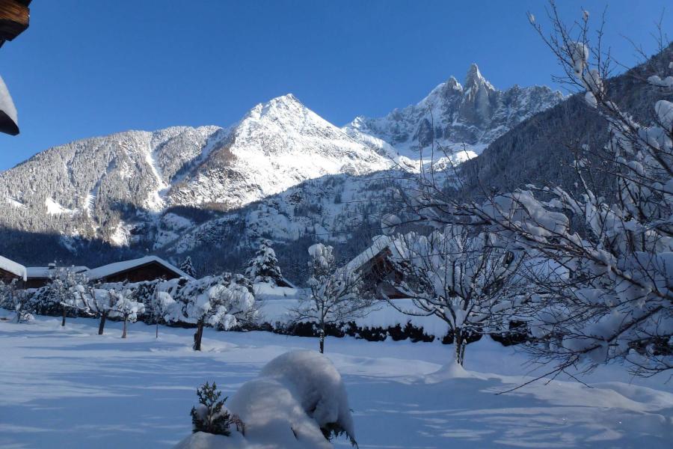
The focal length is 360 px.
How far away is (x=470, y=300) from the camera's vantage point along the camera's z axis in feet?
29.0

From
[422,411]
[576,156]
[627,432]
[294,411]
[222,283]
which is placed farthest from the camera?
[222,283]

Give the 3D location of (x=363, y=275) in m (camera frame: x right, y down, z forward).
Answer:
(1.27, 2.42, 17.39)

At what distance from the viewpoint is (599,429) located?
480cm

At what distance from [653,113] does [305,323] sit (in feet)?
63.9

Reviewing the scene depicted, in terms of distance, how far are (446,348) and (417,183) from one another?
538 inches

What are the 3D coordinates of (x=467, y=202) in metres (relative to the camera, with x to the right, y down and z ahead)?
(1.09, -0.18, 3.02)

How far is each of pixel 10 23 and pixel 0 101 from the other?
47 centimetres

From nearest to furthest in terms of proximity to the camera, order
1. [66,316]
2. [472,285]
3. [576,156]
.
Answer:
[576,156]
[472,285]
[66,316]

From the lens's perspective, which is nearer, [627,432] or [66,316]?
[627,432]

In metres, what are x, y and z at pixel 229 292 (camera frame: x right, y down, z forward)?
(-5.19, 3.27, 17.53)

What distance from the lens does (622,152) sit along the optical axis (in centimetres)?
459

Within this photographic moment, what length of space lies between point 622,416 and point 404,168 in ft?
16.5

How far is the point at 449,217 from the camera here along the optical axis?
3.19 metres

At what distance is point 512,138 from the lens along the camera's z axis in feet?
171

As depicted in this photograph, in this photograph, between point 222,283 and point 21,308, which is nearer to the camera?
point 222,283

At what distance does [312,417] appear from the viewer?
2.95 metres

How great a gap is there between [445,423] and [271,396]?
372 centimetres

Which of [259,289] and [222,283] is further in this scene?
[259,289]

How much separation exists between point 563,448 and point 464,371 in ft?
11.4

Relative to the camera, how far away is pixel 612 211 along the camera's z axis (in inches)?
145

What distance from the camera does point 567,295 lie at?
142 inches

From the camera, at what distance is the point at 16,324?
25203 millimetres
